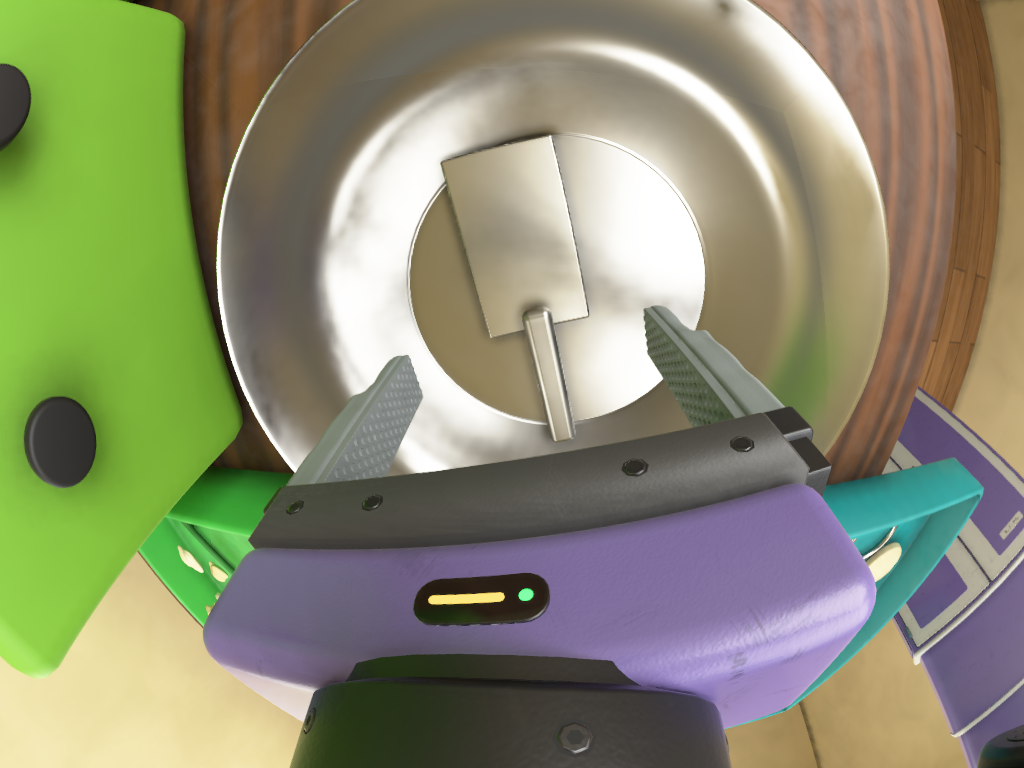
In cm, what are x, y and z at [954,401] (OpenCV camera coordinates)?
(224.8, 8.9, 113.8)

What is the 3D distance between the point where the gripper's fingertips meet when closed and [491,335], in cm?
12.8

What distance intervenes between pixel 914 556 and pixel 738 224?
736 millimetres

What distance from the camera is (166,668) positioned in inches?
27.90

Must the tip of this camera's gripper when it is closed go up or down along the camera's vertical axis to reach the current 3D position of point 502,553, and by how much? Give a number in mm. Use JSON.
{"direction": "down", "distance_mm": 39}

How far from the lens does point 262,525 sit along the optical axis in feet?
0.24

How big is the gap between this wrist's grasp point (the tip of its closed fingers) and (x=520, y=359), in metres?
0.14

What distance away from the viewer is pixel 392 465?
322 mm

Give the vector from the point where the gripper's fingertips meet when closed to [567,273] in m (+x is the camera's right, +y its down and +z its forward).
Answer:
(0.033, -0.067, 0.100)

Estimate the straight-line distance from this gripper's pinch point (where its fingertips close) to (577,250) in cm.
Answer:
13.0

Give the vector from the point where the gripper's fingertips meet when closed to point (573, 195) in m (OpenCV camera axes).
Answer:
(0.037, -0.121, 0.079)

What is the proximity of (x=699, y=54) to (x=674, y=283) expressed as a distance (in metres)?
0.17

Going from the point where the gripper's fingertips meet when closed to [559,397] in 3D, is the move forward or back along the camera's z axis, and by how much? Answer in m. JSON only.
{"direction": "forward", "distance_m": 0.130}

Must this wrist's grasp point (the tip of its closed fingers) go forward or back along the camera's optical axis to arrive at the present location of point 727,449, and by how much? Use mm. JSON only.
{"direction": "back", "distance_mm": 121}

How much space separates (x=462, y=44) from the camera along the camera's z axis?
0.18m

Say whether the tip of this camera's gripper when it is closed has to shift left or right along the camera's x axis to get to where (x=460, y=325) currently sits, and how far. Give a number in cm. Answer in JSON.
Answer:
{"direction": "left", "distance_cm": 4.8}

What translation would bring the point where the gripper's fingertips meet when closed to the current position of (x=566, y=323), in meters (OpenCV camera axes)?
(0.035, -0.033, 0.124)

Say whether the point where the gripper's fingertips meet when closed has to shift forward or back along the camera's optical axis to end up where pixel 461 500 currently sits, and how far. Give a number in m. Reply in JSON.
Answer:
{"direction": "back", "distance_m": 0.115}

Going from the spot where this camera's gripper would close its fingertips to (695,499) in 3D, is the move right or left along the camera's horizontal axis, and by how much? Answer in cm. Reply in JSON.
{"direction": "right", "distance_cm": 2.1}

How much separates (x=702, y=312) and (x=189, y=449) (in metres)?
0.46
